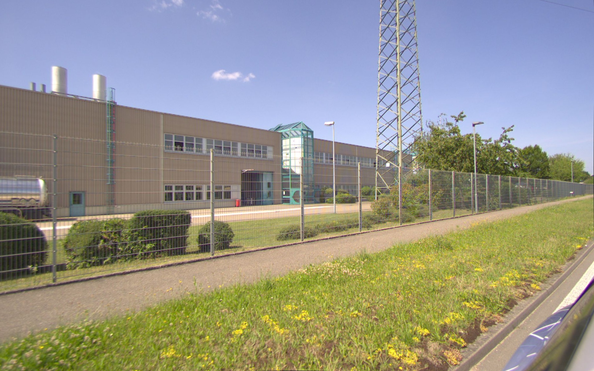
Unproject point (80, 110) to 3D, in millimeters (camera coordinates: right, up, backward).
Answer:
(-19191, 6209, -27798)

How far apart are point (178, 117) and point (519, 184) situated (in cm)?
3242

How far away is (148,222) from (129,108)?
2711cm

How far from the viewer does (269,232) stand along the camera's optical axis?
1368cm

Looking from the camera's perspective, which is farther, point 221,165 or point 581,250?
point 221,165

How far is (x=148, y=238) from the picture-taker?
8.14m

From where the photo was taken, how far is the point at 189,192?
37.3 meters

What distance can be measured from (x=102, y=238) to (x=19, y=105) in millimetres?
25209

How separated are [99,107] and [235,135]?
15.2 metres

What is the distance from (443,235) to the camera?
25.9 feet

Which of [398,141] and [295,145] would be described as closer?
[398,141]

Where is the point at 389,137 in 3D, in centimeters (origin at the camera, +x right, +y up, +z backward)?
(919, 410, -2940)

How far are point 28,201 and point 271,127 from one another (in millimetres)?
33628

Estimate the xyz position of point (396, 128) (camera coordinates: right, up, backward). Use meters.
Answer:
(10.14, 5.05, -29.99)

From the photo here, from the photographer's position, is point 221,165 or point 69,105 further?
point 221,165

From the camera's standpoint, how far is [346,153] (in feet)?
186

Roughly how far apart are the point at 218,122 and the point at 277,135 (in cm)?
988

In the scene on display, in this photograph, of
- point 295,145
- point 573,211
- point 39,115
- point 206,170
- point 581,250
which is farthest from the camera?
point 295,145

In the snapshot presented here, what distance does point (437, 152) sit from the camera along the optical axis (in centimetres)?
2066

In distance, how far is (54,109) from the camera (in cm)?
2647

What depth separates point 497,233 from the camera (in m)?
8.62

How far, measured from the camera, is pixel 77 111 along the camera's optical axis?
2764 cm

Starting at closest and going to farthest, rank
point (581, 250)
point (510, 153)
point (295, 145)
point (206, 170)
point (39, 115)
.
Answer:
point (581, 250)
point (510, 153)
point (39, 115)
point (206, 170)
point (295, 145)
